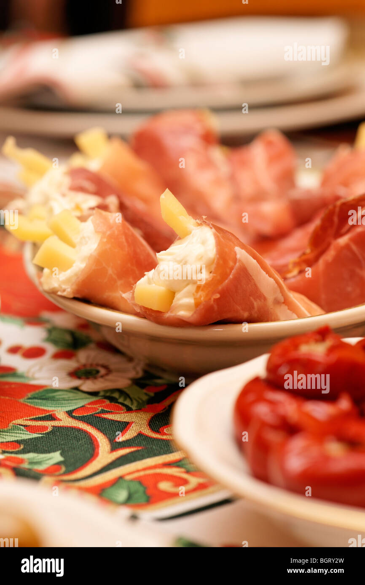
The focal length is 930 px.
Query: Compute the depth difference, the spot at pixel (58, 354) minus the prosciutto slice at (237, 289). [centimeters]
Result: 9.1
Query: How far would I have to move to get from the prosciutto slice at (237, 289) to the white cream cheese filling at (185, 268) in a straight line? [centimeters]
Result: 2.6
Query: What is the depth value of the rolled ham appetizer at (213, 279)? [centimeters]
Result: 41.4
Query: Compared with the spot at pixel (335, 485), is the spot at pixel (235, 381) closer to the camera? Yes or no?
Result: no
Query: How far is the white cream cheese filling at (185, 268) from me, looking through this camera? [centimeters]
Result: 41.4
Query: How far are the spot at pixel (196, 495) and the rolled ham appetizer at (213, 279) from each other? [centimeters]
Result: 9.5
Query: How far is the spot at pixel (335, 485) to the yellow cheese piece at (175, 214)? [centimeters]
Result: 15.4
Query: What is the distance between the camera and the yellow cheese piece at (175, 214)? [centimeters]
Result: 42.4
